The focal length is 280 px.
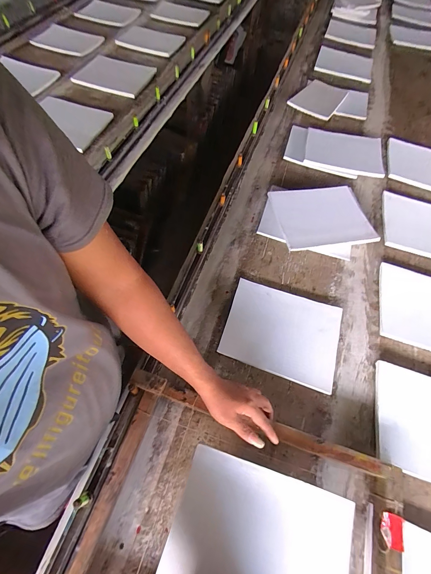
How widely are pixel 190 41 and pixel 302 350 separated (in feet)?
4.658

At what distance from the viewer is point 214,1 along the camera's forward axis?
4.406 ft

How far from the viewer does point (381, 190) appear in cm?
92.5

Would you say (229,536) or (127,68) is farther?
(127,68)

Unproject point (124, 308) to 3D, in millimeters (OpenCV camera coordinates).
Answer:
(-141, 33, 433)

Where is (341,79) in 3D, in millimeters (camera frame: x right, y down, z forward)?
(553, -914, 1229)

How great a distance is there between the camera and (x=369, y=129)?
3.548 ft

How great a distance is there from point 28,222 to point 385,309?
77.7 centimetres

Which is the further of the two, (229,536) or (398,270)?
(398,270)

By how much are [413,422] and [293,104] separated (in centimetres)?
109.5

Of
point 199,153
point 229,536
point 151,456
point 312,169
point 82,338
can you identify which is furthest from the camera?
point 199,153

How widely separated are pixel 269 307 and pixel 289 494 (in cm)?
37.6

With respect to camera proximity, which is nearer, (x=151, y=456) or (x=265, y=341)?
(x=151, y=456)

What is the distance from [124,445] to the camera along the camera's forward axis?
0.511 m

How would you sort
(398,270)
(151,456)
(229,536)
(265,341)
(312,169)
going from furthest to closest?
1. (312,169)
2. (398,270)
3. (265,341)
4. (151,456)
5. (229,536)

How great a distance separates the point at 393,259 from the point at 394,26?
1455 mm

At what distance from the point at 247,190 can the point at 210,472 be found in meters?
0.776

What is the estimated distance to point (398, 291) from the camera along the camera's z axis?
0.746 metres

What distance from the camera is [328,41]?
131.1 cm

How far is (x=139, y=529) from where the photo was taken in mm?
487

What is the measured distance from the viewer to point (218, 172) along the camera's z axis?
5.871 feet

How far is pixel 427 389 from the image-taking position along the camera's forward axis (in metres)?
0.622

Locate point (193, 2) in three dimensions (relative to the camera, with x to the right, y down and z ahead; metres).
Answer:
(-0.107, -1.374, 1.348)
